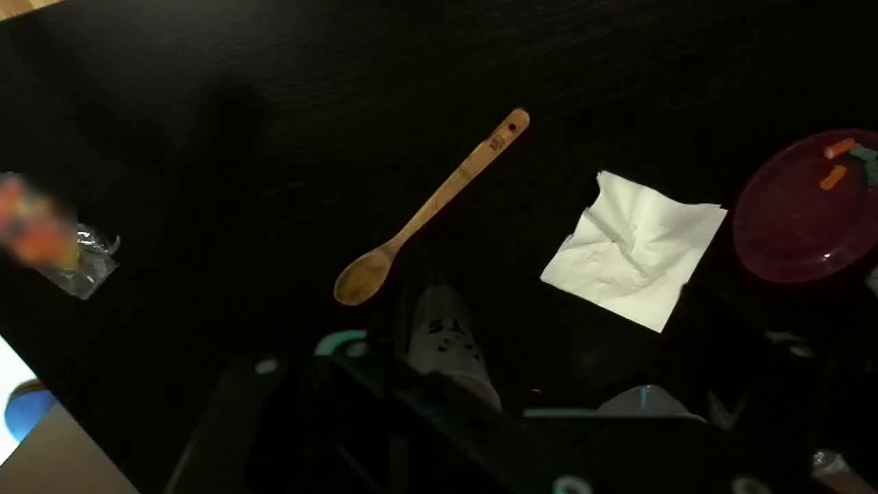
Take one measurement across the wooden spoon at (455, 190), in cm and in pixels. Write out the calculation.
Physical size ≈ 30.2 cm
Edge pixels: (339, 300), (528, 122)
Size in pixels = √((528 − 339)² + (300 − 122)²) = 260 px
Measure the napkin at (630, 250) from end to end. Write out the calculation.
Physical size ≈ 15.1 cm
Edge pixels: (600, 305), (661, 194)
Size in pixels = √((661 − 600)² + (305 − 194)²) = 127 px
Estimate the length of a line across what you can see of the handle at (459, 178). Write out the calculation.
Physical size ≈ 21.0 cm
Edge pixels: (389, 247), (526, 113)
Size in pixels = √((526 − 389)² + (247 − 113)²) = 192 px
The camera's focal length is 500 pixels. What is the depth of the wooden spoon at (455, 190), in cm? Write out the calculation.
Depth = focal length × physical size / size in pixels = 500 × 30.2 / 260 = 58.1 cm
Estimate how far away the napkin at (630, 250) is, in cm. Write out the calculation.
Depth = focal length × physical size / size in pixels = 500 × 15.1 / 127 = 59.4 cm
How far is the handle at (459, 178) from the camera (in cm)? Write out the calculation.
Depth = focal length × physical size / size in pixels = 500 × 21.0 / 192 = 54.7 cm
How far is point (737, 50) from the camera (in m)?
0.488
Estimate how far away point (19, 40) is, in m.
0.465
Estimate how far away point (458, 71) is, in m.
0.490
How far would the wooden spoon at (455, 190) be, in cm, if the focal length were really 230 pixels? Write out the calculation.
Depth = focal length × physical size / size in pixels = 230 × 30.2 / 260 = 26.7 cm
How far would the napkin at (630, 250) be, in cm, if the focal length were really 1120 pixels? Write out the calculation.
Depth = focal length × physical size / size in pixels = 1120 × 15.1 / 127 = 133.2 cm
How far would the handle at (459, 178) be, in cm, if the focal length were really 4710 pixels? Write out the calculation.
Depth = focal length × physical size / size in pixels = 4710 × 21.0 / 192 = 515.2 cm
